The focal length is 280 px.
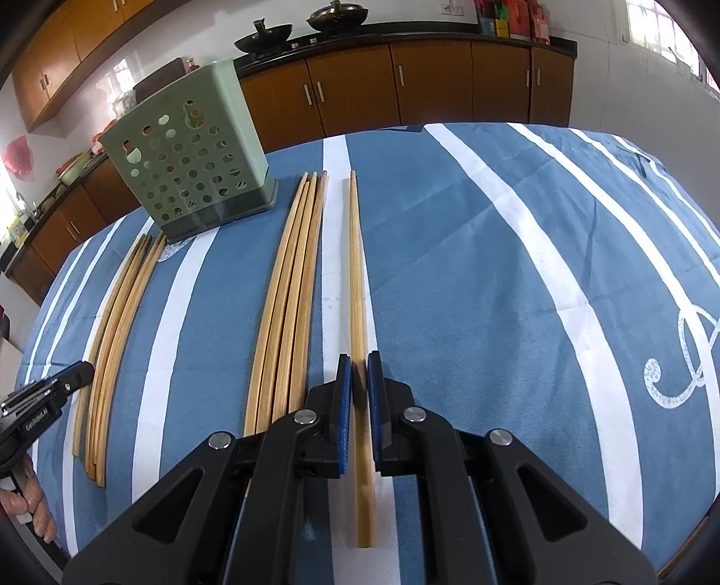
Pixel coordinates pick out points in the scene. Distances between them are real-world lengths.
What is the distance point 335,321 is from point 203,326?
91mm

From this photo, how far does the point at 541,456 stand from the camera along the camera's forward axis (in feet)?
0.282

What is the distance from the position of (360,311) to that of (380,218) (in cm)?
8.1

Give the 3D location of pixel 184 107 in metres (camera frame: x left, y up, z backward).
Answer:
(0.130, 0.137, -0.141)

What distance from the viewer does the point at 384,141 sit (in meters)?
0.286

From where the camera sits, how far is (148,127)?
14.1 centimetres

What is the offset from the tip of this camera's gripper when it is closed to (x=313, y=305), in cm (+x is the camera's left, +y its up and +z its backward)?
(2.8, 2.9, -2.9)

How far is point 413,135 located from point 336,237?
196 mm

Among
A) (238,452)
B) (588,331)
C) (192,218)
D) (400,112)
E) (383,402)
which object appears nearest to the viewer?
(238,452)

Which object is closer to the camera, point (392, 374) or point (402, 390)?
point (402, 390)

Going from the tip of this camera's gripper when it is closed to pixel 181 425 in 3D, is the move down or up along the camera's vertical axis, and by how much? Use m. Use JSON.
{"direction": "down", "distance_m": 0.039}

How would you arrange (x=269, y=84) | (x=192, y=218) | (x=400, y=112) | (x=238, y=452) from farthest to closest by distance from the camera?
(x=400, y=112), (x=269, y=84), (x=192, y=218), (x=238, y=452)

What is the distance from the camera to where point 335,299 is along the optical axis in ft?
0.518

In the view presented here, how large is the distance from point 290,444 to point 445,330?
0.312ft

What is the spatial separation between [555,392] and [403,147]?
267 mm

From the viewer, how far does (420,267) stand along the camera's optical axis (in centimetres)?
16.2

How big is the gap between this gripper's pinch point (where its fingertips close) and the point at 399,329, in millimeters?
28

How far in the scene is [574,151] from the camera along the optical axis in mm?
245

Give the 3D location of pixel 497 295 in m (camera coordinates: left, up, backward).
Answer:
(-0.076, -0.002, -0.140)

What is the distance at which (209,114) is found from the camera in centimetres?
15.3

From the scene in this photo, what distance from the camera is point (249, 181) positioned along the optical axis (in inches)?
8.28

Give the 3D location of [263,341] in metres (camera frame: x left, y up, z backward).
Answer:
(0.052, -0.027, -0.143)

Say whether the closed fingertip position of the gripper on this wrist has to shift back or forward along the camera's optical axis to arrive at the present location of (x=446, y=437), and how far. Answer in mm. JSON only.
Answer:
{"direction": "back", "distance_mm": 63}

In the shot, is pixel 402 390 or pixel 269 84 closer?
pixel 402 390

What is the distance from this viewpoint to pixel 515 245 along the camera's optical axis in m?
0.160

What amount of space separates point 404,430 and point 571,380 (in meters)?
0.094

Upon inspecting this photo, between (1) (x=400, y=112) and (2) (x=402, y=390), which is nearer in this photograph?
(2) (x=402, y=390)
